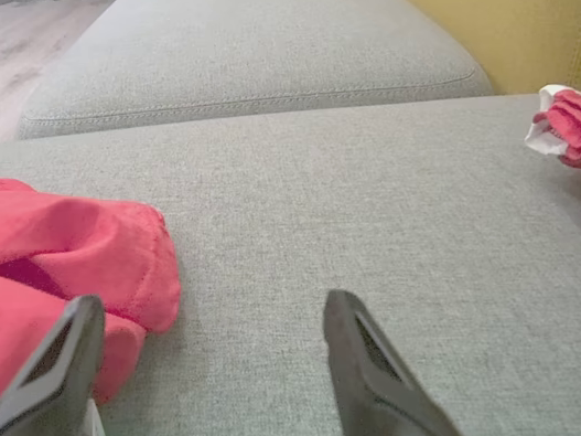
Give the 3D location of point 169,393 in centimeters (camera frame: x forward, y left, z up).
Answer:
(18.5, 4.3, -6.2)

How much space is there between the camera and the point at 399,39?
2.176 feet

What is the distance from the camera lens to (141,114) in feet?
1.886

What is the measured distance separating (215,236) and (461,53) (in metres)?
0.492

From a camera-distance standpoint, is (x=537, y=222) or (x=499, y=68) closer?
(x=537, y=222)

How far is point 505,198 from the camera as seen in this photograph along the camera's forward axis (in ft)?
0.966

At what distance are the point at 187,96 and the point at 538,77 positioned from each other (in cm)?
36.1

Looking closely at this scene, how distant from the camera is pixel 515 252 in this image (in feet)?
0.837

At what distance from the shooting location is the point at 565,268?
246 mm

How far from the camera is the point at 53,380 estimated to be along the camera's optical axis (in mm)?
80

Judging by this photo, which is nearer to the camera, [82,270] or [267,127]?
[82,270]

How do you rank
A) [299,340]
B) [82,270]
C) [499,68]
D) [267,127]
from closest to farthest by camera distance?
[82,270]
[299,340]
[267,127]
[499,68]

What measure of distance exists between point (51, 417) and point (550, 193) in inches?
11.05

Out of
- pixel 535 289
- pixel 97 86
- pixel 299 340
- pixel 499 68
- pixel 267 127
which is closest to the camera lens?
pixel 299 340

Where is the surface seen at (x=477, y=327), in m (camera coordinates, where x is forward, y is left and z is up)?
(0.215, -0.070, -0.042)

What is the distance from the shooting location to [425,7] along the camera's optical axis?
0.929 m

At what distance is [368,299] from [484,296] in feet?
0.151

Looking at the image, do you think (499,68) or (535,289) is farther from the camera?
(499,68)

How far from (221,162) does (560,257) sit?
187 millimetres

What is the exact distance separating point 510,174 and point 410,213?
0.073 metres

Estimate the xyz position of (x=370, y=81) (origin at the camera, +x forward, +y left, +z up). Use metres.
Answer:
(0.596, -0.080, 0.140)

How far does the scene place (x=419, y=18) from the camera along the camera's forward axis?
2.503 feet

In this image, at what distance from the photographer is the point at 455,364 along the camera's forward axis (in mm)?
199
